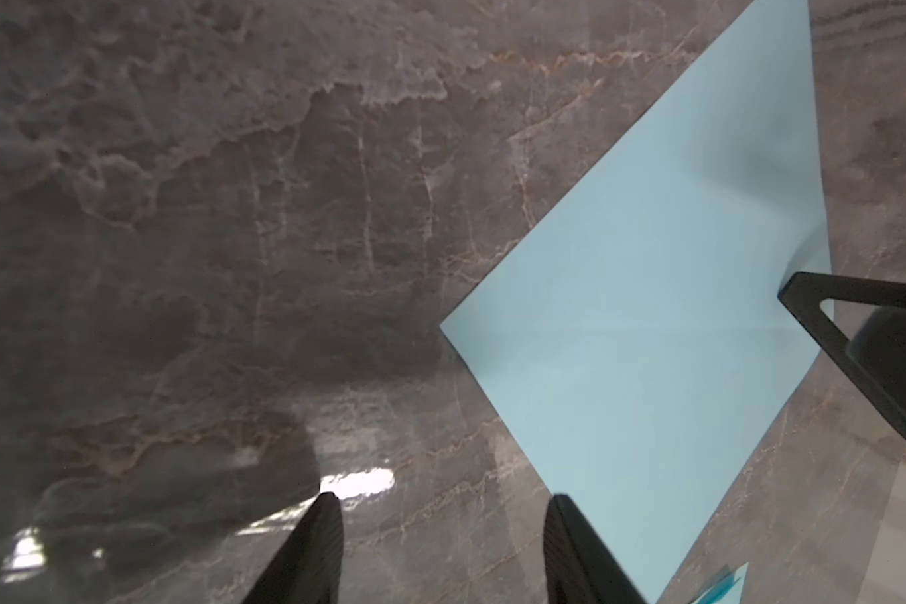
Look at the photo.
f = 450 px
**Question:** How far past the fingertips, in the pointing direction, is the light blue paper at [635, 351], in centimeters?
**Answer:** 6.6 cm.

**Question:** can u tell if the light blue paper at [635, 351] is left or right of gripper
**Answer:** Right.

